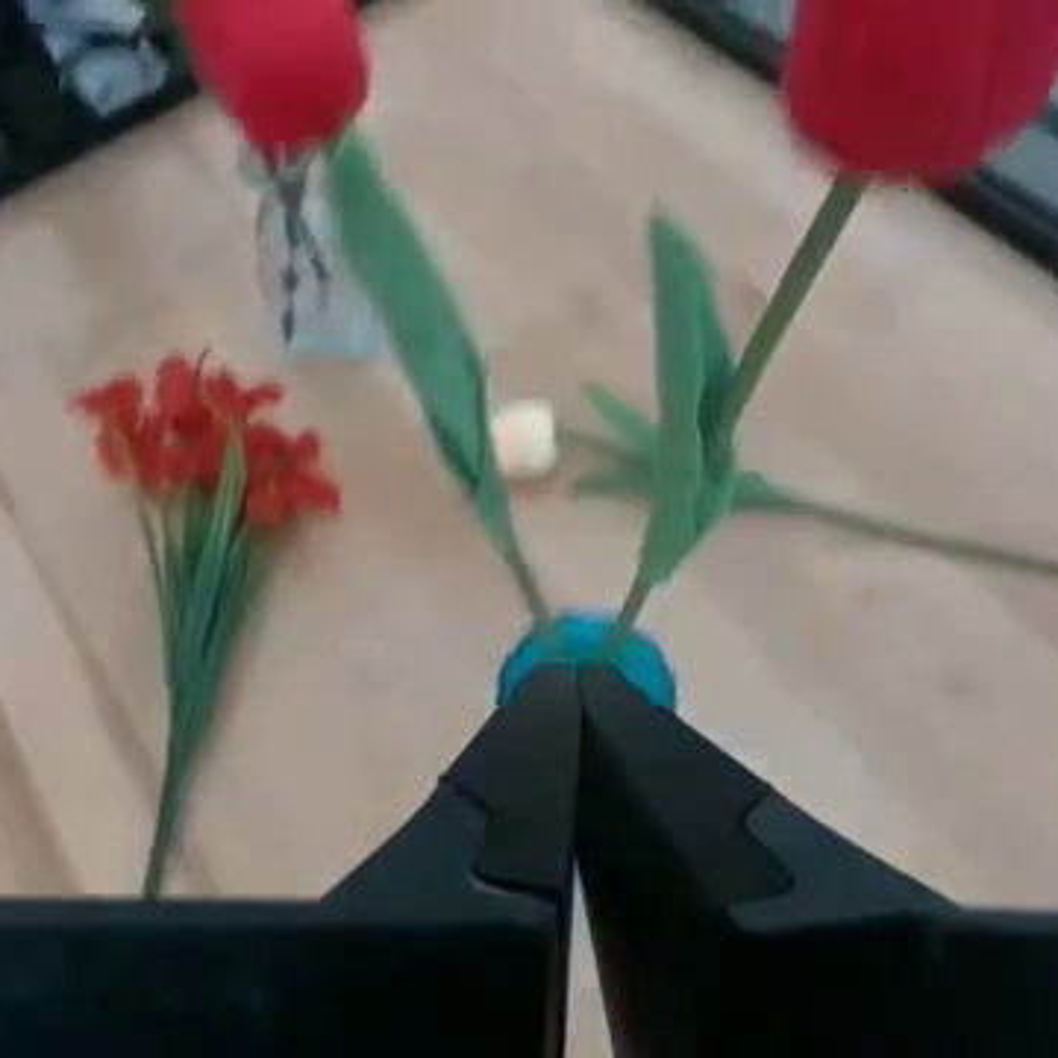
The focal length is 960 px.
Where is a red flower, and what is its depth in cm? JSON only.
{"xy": [918, 77], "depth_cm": 11.4}
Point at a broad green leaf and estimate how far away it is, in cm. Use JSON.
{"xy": [383, 245], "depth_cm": 17.3}
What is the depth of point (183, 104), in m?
0.63
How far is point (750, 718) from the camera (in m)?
0.39
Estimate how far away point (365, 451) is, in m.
0.48
